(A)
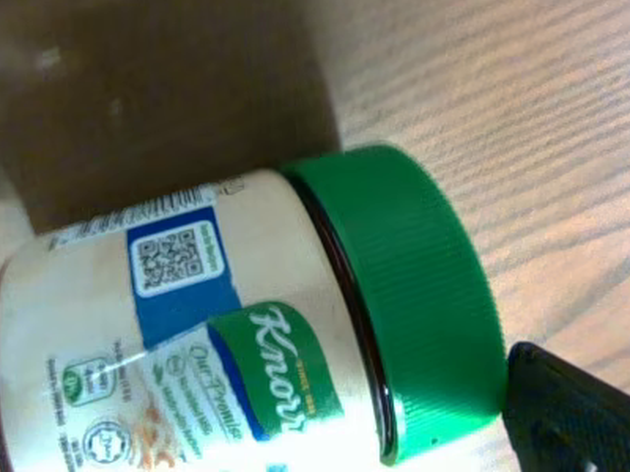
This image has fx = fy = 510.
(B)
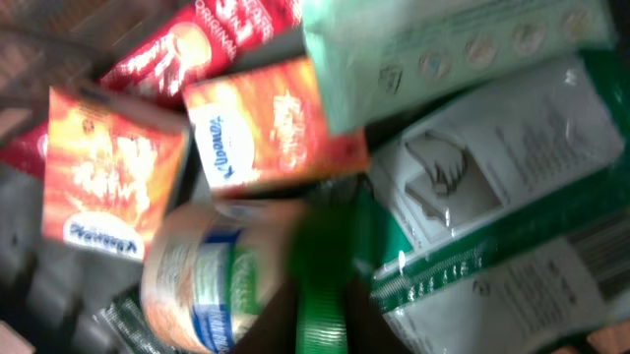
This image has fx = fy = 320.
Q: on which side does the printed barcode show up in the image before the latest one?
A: Left.
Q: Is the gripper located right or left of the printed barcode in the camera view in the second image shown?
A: Left.
